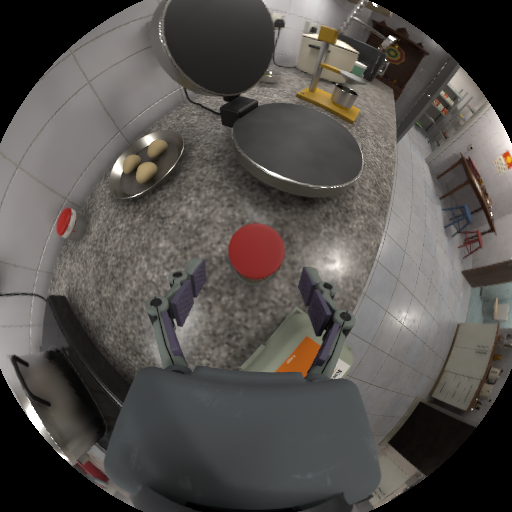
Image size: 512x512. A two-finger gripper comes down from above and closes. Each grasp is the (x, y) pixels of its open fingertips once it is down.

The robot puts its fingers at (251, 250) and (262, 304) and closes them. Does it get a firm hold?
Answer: No

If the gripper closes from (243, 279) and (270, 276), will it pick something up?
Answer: No

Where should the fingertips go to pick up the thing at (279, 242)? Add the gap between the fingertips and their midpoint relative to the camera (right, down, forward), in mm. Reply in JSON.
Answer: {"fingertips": [[222, 250], [289, 263]], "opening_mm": 69, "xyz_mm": [0, 1, 168]}

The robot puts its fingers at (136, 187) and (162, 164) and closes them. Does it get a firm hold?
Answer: Yes

